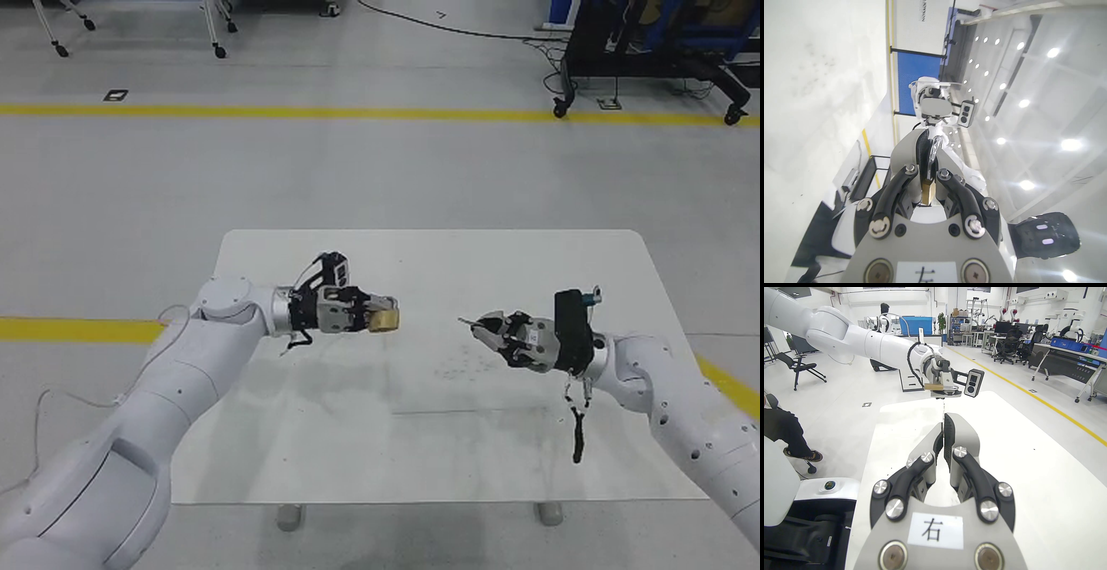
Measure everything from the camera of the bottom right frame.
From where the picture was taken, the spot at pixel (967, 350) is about 551 cm away.
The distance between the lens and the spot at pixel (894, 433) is 47 cm.
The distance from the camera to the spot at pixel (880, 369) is 378 cm.
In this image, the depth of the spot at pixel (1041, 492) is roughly 28 cm.
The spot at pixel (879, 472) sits 34 cm from the camera.
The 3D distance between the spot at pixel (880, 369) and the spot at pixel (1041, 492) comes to 442 cm.
